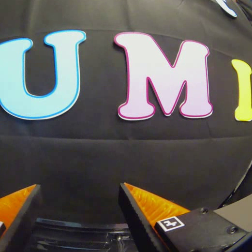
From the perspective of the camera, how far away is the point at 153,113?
0.46 metres

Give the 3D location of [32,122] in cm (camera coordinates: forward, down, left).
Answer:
(39.1, -1.1, 26.0)

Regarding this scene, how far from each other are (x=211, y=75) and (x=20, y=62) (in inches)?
24.82

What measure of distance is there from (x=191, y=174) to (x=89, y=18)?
0.69 meters

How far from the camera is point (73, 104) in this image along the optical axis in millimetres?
408

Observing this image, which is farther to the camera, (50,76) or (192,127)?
(192,127)

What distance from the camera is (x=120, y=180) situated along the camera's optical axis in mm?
472

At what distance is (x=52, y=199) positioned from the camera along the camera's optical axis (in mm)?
446

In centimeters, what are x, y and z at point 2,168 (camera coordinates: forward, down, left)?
(39.4, 17.0, 39.9)

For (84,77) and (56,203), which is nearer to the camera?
(84,77)

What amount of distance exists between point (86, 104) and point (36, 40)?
282 millimetres

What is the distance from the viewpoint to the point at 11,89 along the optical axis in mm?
361

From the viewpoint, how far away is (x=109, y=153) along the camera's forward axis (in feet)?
1.48

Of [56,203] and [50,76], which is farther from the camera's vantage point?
[56,203]

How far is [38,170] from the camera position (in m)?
0.42

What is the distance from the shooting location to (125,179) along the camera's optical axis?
18.71 inches

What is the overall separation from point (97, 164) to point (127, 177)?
109 millimetres

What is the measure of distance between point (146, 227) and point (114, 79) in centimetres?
41.0

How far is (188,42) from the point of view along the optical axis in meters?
0.45

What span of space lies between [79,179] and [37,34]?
53.5 cm

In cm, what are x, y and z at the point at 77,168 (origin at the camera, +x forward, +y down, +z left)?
(44.0, 14.9, 13.9)
